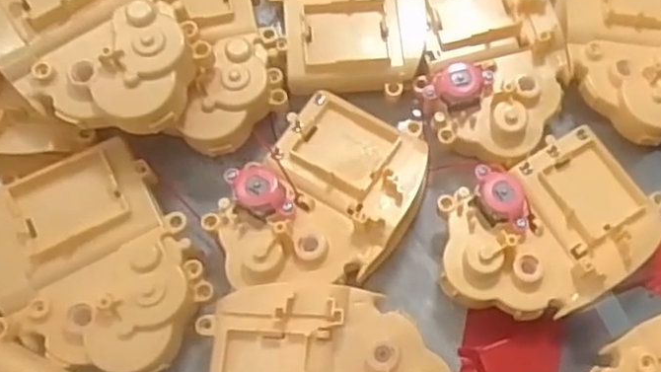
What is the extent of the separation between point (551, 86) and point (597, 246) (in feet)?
0.264

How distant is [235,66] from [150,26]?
0.041 meters

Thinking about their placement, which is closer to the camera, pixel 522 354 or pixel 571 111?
pixel 522 354

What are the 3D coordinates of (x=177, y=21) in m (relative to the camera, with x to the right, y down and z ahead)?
(-0.064, -0.070, 0.304)

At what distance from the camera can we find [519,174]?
31.0 cm

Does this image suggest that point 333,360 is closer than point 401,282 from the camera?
Yes

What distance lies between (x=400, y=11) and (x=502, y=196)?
10.5 centimetres

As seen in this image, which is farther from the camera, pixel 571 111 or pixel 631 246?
pixel 571 111

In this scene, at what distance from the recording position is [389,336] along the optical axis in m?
0.289

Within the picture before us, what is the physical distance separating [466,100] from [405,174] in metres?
0.046

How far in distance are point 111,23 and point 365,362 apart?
176mm

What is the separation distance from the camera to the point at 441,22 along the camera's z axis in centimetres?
33.0

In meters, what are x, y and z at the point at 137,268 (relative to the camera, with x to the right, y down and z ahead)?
(-0.075, 0.032, 0.293)

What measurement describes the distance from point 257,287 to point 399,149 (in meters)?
0.085

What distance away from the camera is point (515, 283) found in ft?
0.959

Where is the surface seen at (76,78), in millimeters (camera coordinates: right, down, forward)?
(-101, -44, 296)

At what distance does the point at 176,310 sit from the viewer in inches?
11.42

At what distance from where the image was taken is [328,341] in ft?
0.951

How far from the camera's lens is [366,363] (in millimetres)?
288

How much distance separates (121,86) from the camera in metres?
0.292

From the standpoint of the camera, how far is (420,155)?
30.8 cm
